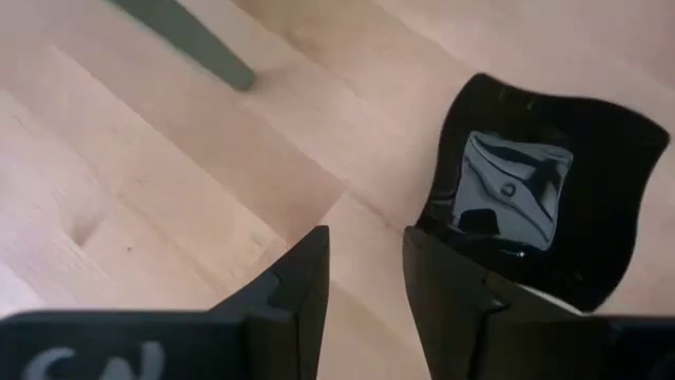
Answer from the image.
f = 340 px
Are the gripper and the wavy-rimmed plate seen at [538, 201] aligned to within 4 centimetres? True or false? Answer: False.
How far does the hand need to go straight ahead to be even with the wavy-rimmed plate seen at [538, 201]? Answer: 5.9 centimetres.
